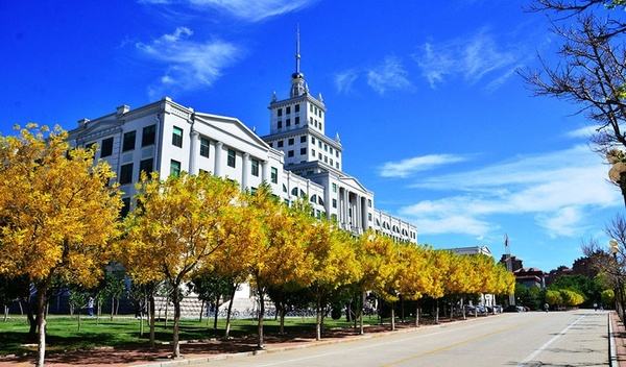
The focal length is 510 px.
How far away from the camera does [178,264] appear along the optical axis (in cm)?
2020

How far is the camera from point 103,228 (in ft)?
56.1

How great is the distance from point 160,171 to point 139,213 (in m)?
26.1

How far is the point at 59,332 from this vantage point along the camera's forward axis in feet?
85.1

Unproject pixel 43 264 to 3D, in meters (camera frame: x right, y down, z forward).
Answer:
(-7.68, 2.30, 14.64)

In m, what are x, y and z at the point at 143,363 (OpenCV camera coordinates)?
(-5.67, 6.01, 17.19)

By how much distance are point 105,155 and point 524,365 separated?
45711 millimetres

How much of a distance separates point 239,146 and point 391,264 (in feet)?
82.3

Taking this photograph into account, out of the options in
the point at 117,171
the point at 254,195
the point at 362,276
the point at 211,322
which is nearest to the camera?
the point at 254,195

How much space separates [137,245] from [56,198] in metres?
4.39

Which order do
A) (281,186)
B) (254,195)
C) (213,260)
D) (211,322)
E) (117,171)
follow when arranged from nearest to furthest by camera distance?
(213,260)
(254,195)
(211,322)
(117,171)
(281,186)

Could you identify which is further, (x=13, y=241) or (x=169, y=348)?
(x=169, y=348)

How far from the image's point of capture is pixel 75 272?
18.0 m

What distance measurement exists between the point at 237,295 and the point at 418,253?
62.7 ft

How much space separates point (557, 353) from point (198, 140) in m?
39.8

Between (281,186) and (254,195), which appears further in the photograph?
(281,186)

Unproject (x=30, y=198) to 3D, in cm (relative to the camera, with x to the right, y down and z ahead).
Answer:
(-795, 43, 1448)

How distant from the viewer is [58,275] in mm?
21797

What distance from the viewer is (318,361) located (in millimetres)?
18547

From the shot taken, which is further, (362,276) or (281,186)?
(281,186)

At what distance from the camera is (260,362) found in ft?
60.2

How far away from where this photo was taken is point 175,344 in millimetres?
19109

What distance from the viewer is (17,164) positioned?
52.4ft
